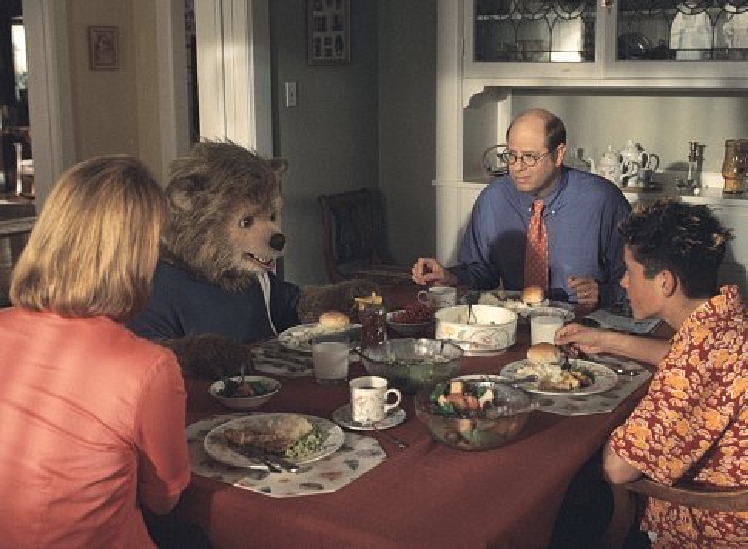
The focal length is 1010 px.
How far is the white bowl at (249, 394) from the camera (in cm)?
181.1
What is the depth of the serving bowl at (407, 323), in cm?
234.8
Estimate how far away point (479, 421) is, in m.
1.62
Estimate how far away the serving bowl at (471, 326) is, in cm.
218.4
